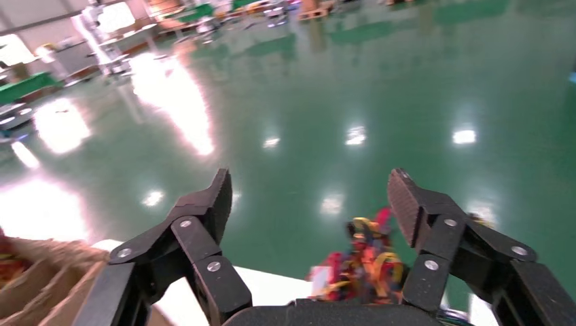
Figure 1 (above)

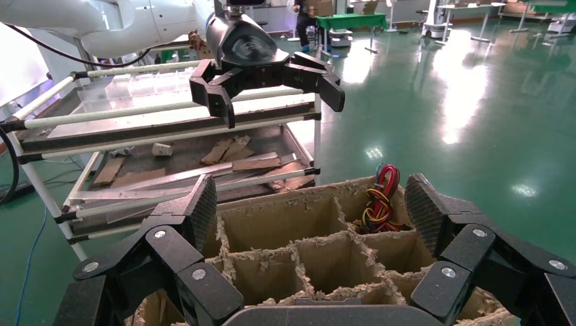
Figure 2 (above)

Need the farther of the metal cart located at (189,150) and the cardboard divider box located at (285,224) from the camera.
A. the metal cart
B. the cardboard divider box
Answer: A
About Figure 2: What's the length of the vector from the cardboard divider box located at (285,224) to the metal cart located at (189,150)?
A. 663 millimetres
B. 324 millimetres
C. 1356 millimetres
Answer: C
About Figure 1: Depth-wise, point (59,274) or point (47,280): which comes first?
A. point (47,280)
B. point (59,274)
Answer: B
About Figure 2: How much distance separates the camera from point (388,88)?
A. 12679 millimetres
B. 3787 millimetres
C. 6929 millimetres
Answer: B
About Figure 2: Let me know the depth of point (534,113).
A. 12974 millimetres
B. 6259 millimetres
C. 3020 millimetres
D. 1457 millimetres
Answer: C
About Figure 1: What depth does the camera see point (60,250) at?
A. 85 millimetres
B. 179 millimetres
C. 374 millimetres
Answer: C
